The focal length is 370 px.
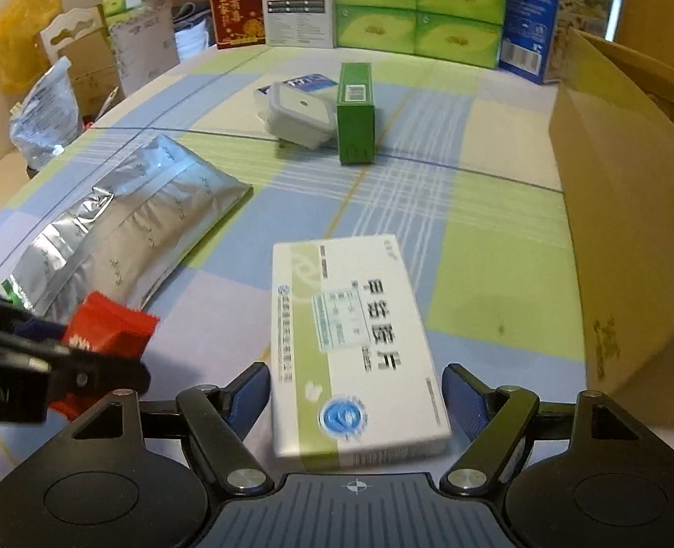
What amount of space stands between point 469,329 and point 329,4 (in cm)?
54.3

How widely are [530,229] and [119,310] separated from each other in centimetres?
26.8

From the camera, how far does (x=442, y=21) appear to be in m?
0.45

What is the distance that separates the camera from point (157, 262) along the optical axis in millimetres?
215

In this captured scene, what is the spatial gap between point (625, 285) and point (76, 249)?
0.29m

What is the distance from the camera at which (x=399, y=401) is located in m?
0.12

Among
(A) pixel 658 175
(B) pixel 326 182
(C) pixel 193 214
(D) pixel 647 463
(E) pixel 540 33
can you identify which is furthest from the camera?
(E) pixel 540 33

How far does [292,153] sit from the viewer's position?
325 mm

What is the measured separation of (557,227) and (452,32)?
0.39 meters

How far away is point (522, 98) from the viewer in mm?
416

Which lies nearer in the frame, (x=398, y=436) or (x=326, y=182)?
(x=398, y=436)

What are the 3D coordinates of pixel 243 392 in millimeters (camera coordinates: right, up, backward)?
(-29, -36, -109)

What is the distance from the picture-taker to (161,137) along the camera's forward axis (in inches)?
9.69

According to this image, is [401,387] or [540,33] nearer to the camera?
[401,387]

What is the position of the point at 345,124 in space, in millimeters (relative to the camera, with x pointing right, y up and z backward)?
(6, 121, -286)

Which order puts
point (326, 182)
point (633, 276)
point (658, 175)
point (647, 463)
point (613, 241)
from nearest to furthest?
point (647, 463) < point (658, 175) < point (633, 276) < point (613, 241) < point (326, 182)

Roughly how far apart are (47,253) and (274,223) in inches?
6.14

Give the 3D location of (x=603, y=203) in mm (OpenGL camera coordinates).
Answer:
(161, 44, -183)

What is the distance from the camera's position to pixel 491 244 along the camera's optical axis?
0.24 m

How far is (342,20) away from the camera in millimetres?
504

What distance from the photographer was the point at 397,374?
0.13 meters

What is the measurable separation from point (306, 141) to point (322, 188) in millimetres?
59

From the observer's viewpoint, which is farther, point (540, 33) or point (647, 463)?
point (540, 33)
